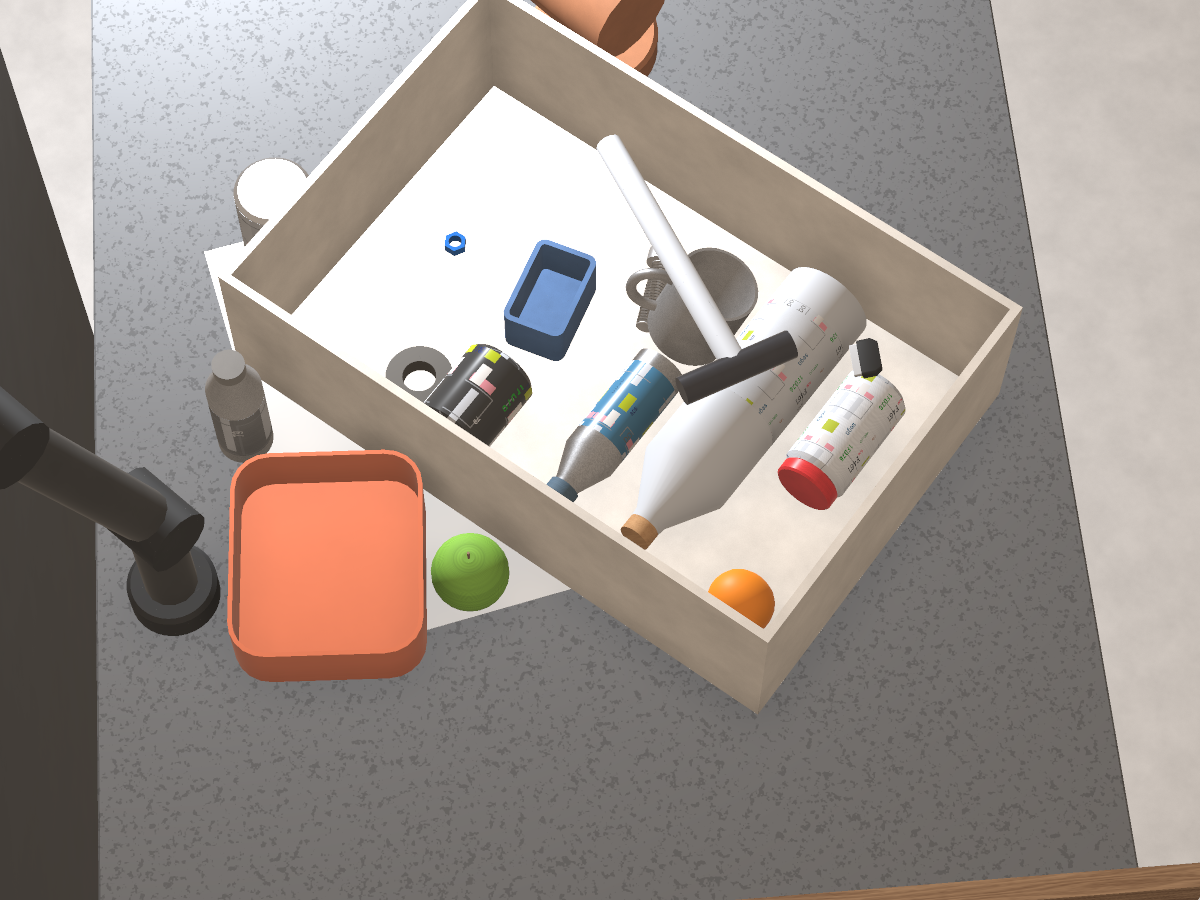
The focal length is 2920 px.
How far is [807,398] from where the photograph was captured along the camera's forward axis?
269.7 cm

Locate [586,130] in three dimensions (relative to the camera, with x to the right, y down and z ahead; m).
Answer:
(-0.013, -0.312, 2.852)

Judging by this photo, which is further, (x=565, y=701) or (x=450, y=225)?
(x=450, y=225)

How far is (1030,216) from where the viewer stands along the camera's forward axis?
3.941m

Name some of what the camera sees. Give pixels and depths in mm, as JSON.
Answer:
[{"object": "bin", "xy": [327, 566], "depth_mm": 2675}, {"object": "bottle", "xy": [616, 423], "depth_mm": 2682}]

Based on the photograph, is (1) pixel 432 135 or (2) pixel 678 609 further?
(1) pixel 432 135

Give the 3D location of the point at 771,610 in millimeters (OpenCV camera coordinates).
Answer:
(154, 144, 2612)

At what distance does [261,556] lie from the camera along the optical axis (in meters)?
2.679

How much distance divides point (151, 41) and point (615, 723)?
2.834 feet

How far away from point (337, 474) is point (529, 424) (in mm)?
187

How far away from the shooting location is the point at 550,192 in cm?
285.0

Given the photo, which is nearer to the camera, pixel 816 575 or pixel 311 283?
pixel 816 575

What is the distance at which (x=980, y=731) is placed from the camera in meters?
2.609

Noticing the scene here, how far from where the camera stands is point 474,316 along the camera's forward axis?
278.9 cm

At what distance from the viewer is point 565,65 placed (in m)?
2.775

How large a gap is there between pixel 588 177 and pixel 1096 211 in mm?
1286

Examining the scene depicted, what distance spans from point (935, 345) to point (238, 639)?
2.313ft

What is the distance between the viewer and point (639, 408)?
8.832 feet
